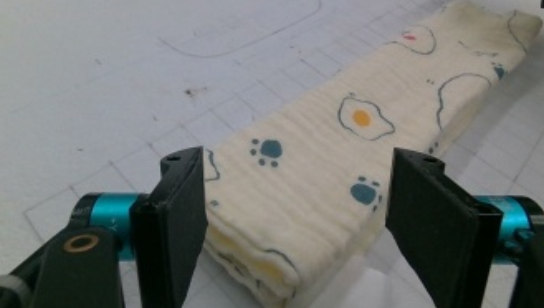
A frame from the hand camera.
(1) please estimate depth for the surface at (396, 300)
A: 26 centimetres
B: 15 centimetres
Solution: B
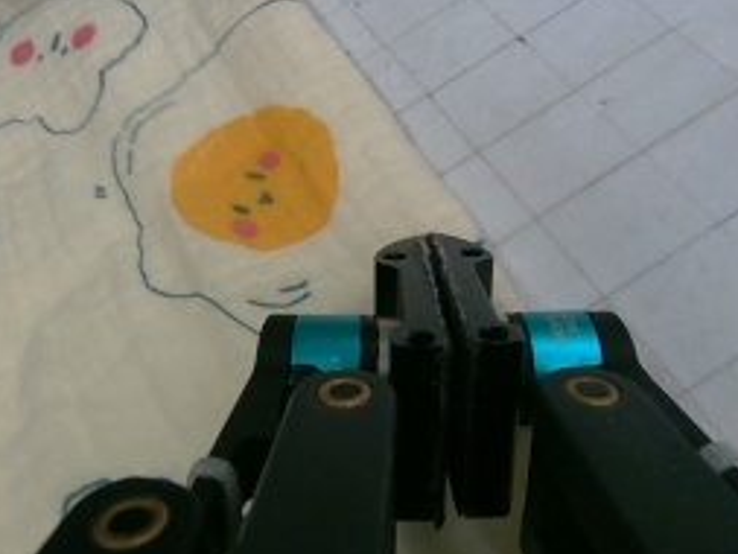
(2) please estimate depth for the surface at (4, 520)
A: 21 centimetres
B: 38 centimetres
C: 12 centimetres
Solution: C
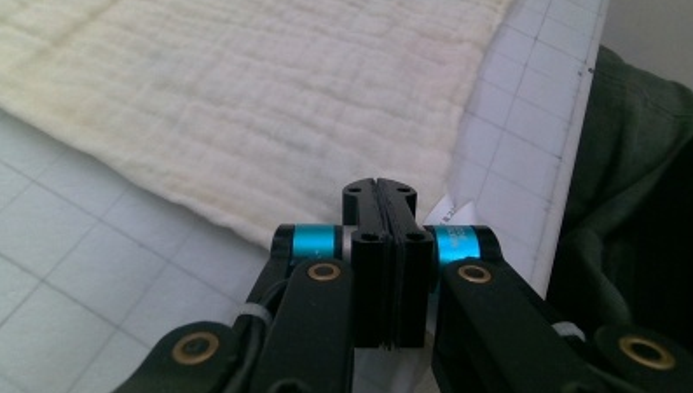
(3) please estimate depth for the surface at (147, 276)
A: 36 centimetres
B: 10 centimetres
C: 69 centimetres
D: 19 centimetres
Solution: B
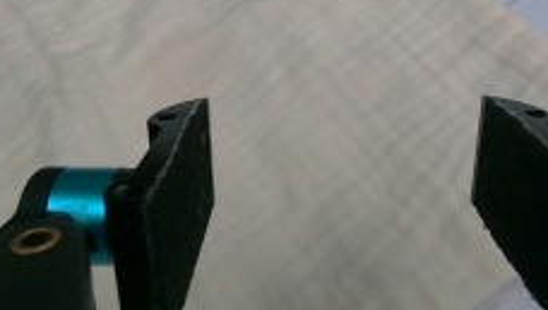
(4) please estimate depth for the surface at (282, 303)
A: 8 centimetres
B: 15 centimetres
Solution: B
